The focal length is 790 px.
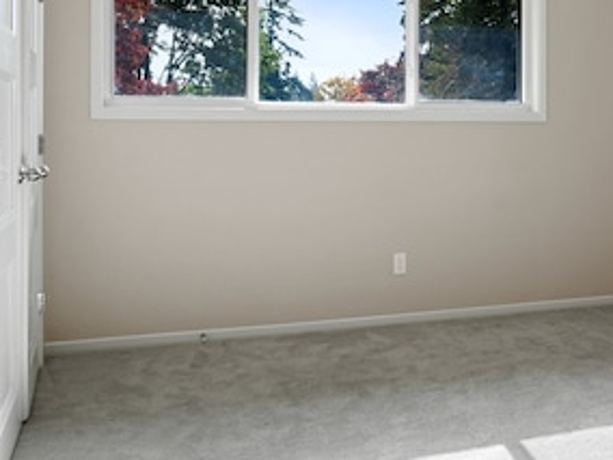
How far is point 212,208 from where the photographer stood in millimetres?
4337

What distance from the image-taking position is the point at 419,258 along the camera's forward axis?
462cm

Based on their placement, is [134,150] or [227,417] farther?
[134,150]

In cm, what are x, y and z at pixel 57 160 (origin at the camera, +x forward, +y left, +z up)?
(414, 121, 36)

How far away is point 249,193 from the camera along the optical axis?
437 cm

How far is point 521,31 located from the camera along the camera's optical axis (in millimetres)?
4755

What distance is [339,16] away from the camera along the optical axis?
4496mm

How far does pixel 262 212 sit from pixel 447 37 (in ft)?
5.07

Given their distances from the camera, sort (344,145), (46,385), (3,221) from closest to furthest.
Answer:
(3,221) < (46,385) < (344,145)

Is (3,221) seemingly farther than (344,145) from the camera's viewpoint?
No

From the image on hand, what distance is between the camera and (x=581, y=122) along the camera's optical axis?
4.76 metres

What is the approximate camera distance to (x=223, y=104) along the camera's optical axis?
433 cm

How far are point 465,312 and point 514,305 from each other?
339 mm

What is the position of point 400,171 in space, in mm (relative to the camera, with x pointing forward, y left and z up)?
(4551, -548, 339)

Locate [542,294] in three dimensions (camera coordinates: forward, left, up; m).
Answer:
(4.84, -1.48, -0.41)

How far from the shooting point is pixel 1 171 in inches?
109

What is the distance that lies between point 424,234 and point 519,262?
26.0 inches

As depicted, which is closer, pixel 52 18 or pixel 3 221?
pixel 3 221

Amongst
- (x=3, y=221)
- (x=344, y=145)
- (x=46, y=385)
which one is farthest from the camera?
(x=344, y=145)

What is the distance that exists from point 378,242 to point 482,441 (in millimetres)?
1845

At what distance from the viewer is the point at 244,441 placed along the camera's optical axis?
2.99 metres

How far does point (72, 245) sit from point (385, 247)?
1645mm

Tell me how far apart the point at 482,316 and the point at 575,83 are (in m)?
1.56
